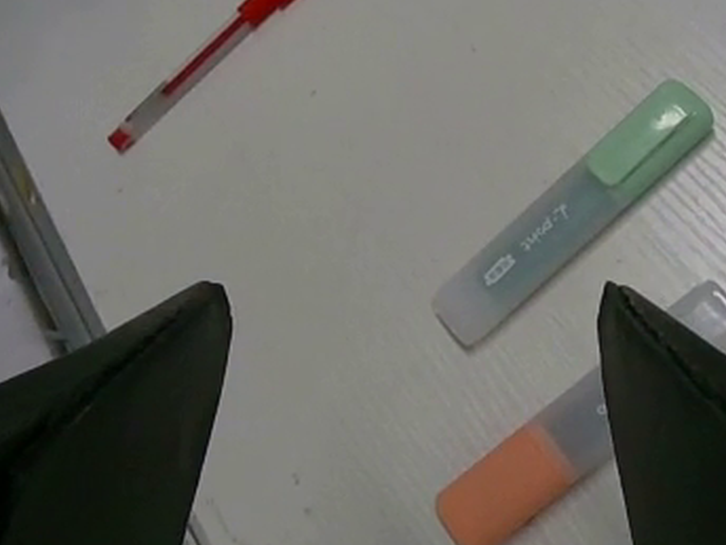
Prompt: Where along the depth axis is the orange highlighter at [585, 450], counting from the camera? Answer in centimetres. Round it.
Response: Approximately 26 cm.

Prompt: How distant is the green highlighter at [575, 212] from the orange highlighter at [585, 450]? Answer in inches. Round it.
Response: ~3 in

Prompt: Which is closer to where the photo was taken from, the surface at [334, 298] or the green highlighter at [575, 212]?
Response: It looks like the green highlighter at [575, 212] is nearer.

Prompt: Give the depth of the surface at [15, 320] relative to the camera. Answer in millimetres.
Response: Its depth is about 387 mm.

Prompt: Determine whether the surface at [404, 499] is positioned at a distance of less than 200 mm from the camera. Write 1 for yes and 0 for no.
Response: 0

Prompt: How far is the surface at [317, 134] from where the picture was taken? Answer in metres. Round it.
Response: 0.35 m, roughly.

